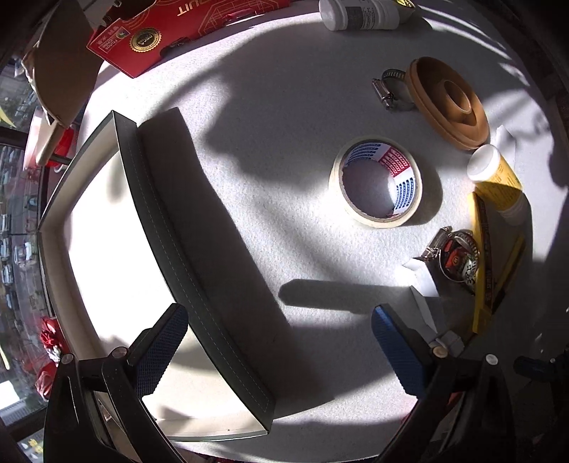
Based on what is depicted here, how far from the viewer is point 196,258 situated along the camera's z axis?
152mm

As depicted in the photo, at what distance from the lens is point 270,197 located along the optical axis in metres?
0.142

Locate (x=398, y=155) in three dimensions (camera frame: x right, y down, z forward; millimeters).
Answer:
(70, -51, 108)

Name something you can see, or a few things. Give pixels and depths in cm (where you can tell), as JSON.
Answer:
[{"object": "white bottle", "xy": [359, 14]}, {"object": "tape roll", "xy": [376, 181], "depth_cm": 13.0}, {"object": "red carton", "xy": [185, 25]}, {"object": "hose clamp", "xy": [455, 256]}, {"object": "dark tray", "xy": [170, 228], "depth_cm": 15.2}, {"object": "wooden disc", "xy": [448, 103]}]

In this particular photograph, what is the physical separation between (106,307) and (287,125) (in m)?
0.237

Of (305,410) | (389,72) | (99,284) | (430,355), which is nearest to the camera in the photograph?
(430,355)

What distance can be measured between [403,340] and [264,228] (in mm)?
105

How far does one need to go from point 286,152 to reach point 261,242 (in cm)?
6.3

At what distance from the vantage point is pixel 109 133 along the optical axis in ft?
0.489

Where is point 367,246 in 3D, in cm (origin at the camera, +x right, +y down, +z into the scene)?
(5.7, 0.3, 13.2)

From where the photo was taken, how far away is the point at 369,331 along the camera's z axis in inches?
5.22

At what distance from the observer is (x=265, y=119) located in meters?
0.142

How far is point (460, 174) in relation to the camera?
0.386 ft

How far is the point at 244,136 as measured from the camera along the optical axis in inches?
5.68

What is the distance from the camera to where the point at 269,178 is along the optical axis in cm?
14.2

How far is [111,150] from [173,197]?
111mm

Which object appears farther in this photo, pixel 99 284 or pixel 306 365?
pixel 99 284

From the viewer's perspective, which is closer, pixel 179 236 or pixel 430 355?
pixel 430 355
